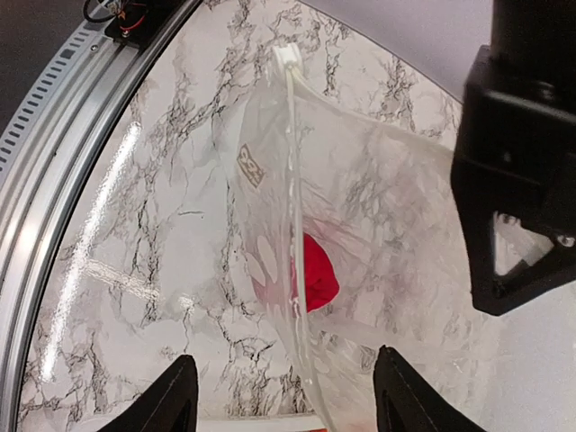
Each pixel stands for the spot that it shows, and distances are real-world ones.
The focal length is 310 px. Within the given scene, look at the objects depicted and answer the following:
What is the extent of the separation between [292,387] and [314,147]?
296mm

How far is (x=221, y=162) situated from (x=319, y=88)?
18.9cm

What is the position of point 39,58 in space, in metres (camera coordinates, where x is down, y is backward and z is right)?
(-0.206, -0.286, -0.319)

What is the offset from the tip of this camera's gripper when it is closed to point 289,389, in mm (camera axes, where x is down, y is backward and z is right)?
(148, -222, 8)

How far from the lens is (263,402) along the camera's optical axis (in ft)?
0.990

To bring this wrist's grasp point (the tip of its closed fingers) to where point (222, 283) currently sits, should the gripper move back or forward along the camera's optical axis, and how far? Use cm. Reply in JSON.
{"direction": "forward", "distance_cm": 22.4}

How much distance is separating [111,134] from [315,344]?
1.101 ft

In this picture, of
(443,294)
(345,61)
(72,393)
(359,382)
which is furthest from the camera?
(345,61)

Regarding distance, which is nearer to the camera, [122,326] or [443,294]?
[122,326]

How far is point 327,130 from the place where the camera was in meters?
0.407

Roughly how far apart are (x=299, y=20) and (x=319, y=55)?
0.260 feet

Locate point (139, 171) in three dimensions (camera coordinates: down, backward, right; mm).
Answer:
(-46, -311, -154)

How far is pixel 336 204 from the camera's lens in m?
0.386

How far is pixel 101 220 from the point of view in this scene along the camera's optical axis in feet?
0.939

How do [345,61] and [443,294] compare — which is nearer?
[443,294]

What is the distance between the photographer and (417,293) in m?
0.403

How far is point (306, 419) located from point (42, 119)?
0.417 metres

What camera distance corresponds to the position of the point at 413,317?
394 millimetres

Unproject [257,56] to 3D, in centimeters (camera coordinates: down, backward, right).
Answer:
(-22.1, -39.7, -3.2)

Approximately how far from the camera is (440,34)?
0.501 meters

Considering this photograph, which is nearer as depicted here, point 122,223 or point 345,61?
point 122,223

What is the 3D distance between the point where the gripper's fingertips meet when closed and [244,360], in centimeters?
24.1

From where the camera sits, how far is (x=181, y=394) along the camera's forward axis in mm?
78

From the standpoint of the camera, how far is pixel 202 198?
0.330 metres

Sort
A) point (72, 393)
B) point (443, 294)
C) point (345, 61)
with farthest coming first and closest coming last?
point (345, 61) → point (443, 294) → point (72, 393)

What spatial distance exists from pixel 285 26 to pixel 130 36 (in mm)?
238

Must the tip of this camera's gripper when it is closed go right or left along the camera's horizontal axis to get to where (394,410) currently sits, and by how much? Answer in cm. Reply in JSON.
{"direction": "right", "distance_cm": 3.4}
